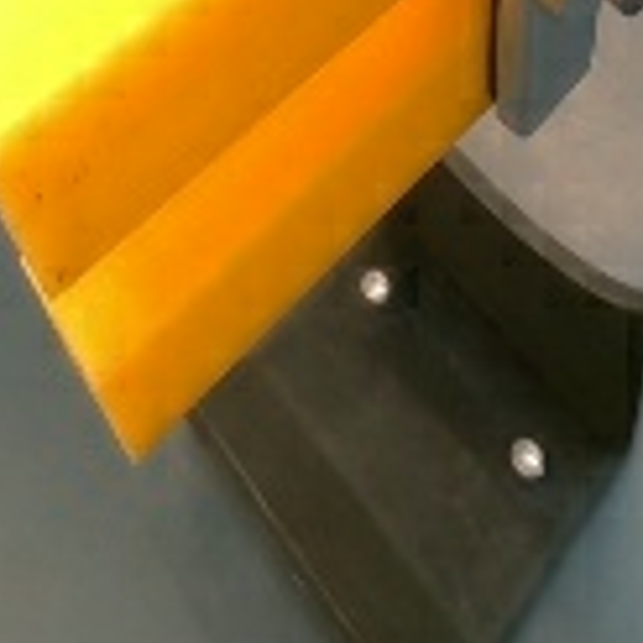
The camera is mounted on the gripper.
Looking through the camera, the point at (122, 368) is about 12 cm away.
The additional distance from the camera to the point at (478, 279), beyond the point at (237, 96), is 18 cm.
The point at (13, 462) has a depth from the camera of 32 cm.
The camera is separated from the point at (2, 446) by 33 cm.
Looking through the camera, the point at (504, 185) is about 33 cm away.
